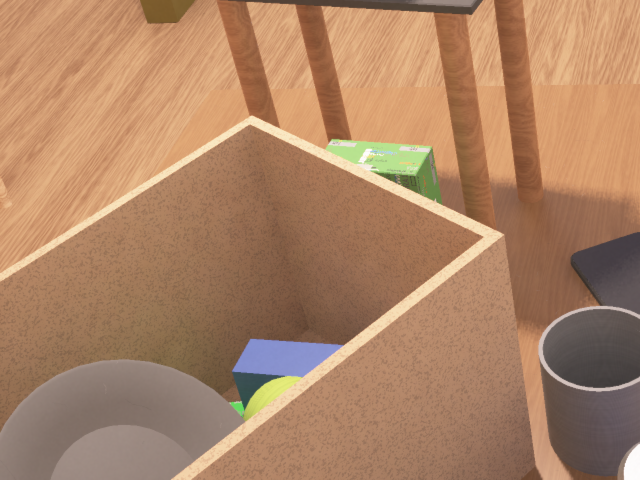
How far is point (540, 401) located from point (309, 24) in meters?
0.42

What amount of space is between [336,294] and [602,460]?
9.67 inches

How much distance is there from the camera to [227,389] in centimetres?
96.0

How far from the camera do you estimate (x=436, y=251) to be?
0.76 metres

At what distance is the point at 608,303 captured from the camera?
0.94m

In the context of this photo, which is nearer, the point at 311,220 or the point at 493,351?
the point at 493,351

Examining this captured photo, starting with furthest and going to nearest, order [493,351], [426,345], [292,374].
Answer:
[292,374] > [493,351] > [426,345]

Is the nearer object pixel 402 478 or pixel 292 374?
pixel 402 478

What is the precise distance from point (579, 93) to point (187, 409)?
62.2 centimetres

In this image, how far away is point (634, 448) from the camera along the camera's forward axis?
692mm

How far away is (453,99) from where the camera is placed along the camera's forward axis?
0.90 m

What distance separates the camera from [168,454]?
77.7 centimetres

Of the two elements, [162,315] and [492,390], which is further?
[162,315]

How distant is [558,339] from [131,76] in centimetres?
208.9

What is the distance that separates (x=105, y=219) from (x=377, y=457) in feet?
0.87

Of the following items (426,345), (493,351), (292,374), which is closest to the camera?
(426,345)

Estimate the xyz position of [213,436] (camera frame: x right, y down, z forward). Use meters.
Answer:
(-0.074, 0.137, 0.788)

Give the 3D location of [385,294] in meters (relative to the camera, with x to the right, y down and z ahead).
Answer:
(0.049, 0.041, 0.851)

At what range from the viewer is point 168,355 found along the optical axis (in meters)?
0.90

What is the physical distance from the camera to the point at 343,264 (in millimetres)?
878

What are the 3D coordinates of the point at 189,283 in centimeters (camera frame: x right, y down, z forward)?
(-10.2, 3.4, 88.9)

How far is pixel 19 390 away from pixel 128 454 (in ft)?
0.36

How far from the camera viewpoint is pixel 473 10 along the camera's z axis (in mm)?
839
